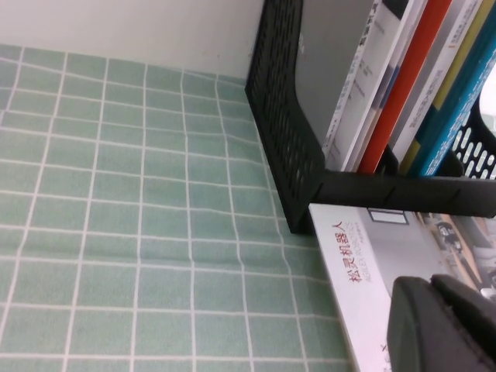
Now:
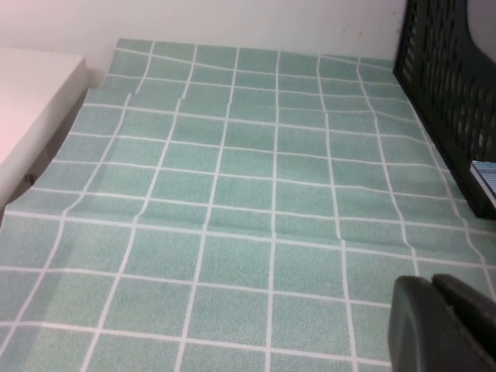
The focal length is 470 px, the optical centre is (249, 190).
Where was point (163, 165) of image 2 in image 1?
[39, 191]
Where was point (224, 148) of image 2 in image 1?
[96, 172]
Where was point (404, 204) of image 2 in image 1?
[241, 224]
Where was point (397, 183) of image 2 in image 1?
[238, 204]
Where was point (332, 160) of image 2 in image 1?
[189, 183]
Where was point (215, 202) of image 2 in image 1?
[88, 229]
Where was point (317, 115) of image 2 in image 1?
[178, 137]
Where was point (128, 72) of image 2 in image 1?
out of view
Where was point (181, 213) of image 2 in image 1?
[59, 242]
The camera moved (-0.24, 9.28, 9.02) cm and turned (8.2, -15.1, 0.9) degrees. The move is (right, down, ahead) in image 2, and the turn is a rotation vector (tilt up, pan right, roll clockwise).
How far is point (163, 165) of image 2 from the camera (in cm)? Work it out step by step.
In image 1: (39, 191)
Lens distortion: small
With the camera's turn undone = (39, 191) rotated by (-8.2, 15.1, -0.9) degrees = (174, 259)
Parallax in y = 259 - 165 = 94 px
Pixels from centre = 259 - 190 = 69 px
Depth = (focal length * move down - pixels from centre * move ahead) / parallax = (470 * 9.28 - 69 * 9.02) / 94 = (4361.6 - 622.38) / 94 = 3739.22 / 94 = 39.8 cm
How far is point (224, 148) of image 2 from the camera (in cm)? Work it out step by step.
In image 1: (96, 172)
Lens distortion: small
With the camera's turn undone = (96, 172) rotated by (-8.2, 15.1, -0.9) degrees = (225, 240)
Parallax in y = 240 - 148 = 92 px
Pixels from centre = 240 - 190 = 50 px
Depth = (focal length * move down - pixels from centre * move ahead) / parallax = (470 * 9.28 - 50 * 9.02) / 92 = (4361.6 - 451) / 92 = 3910.6 / 92 = 42.5 cm
